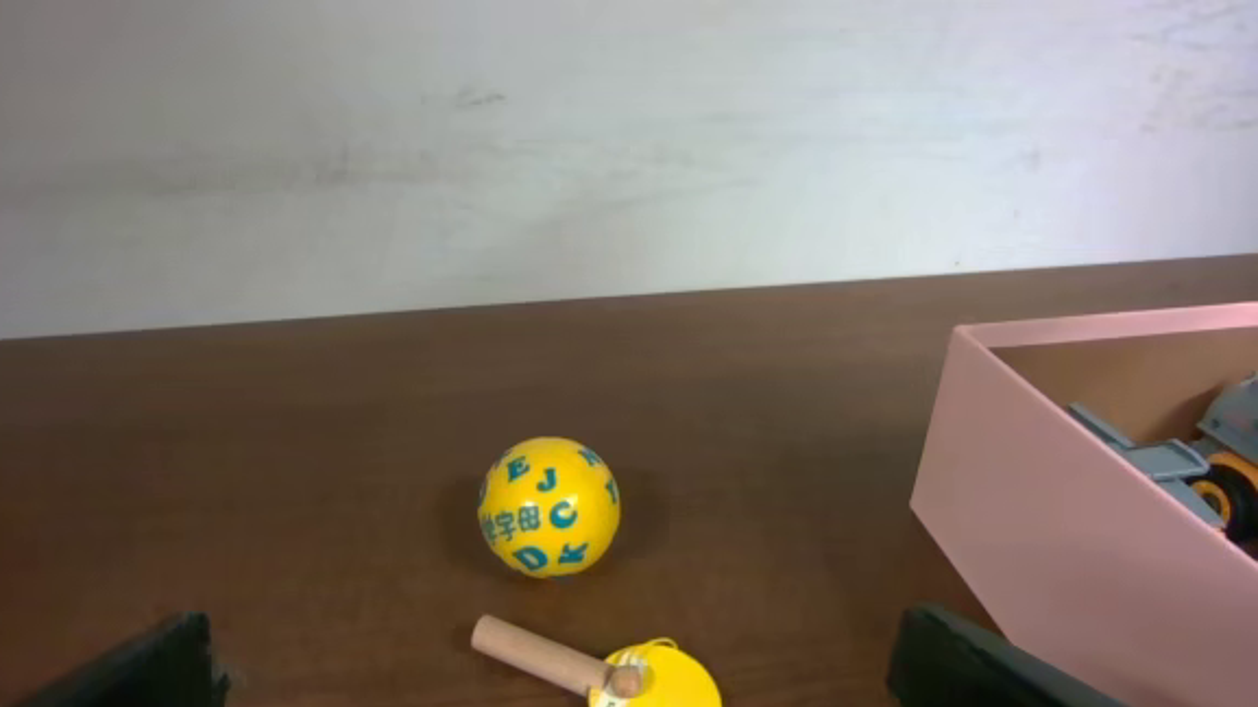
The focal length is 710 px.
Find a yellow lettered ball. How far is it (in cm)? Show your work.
Location: (548, 498)
Edges: (548, 437), (548, 577)
Apparent size = 577 - 437 = 140 px
Physical size ~ 6.2 cm
Distance from the camera = focal length * physical size / apparent size = 710 * 6.2 / 140 = 31.4 cm
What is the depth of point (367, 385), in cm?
51.3
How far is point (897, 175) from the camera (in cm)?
59.0
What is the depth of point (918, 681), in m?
0.089
